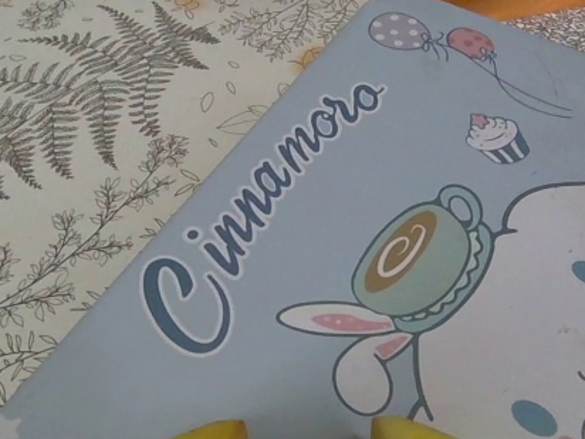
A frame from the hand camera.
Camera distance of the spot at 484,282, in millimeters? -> The camera is 111 mm from the spot at 484,282.
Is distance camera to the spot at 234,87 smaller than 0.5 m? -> yes
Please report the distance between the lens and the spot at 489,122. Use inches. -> Approximately 5.3 in.
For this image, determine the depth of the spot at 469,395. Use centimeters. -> I'd estimate 9.9 cm.
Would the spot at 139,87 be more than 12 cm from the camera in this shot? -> yes
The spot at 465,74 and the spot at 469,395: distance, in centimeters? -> That's roughly 8.4 cm.
